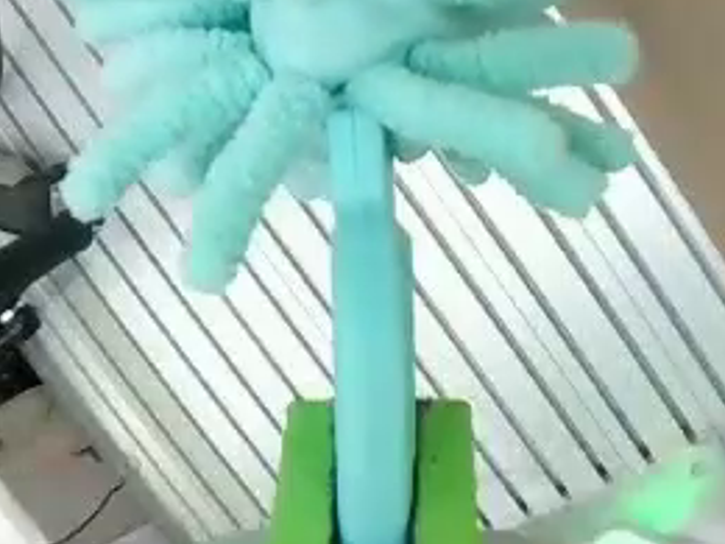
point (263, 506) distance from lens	70 cm.
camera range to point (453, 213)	56 cm.
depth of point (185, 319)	66 cm.
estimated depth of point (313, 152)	12 cm.
